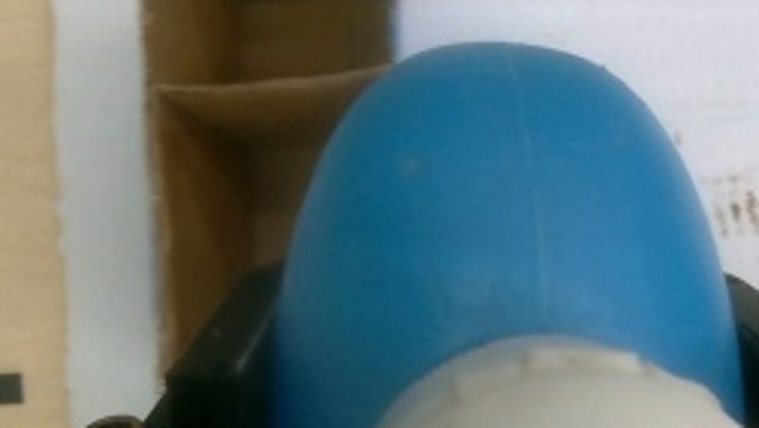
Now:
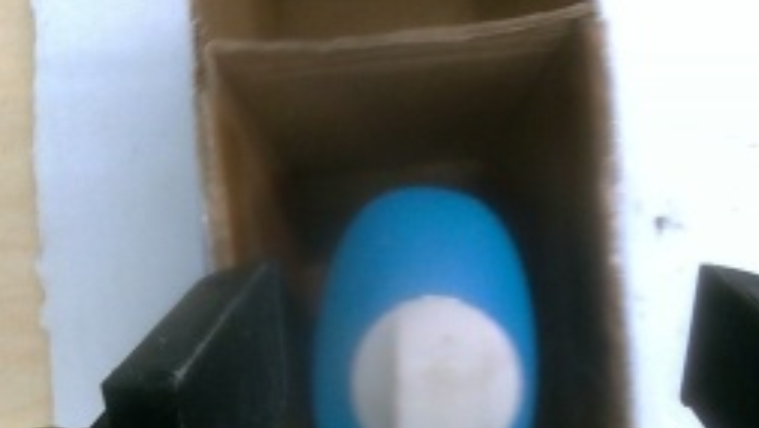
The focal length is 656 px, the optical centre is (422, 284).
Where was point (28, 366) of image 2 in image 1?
[50, 281]
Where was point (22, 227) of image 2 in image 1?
[46, 177]
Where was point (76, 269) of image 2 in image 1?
[85, 211]
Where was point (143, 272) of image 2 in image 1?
[134, 215]
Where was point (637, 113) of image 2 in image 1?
hidden
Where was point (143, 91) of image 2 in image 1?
[136, 76]
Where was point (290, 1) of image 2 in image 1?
[248, 9]
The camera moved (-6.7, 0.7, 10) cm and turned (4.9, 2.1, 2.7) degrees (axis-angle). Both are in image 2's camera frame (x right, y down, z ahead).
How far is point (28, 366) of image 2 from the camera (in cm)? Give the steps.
In image 1: (50, 281)
Lens distortion: small
Corrected for the turn = (50, 281) rotated by (-4.9, -2.1, -2.7) degrees = (17, 356)
Parallax in x = 17 - 28 = -11 px
Pixels from centre = 17 - 422 = -405 px
Depth = (focal length × move right - pixels from centre × move ahead) / parallax = (656 × (-6.7) - (-405) × 10) / (-11) = (-4395.2 - (-4050)) / (-11) = -345.2 / (-11) = 31.4 cm
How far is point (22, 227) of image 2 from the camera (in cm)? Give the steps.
In image 1: (46, 177)
Lens distortion: small
Corrected for the turn = (46, 177) rotated by (-4.9, -2.1, -2.7) degrees = (14, 251)
Parallax in y = 251 - 227 = 24 px
Pixels from centre = 251 - 284 = -33 px
Depth = (focal length × move down - pixels from centre × move ahead) / parallax = (656 × 0.7 - (-33) × 10) / 24 = (459.2 - (-330)) / 24 = 789.2 / 24 = 32.9 cm
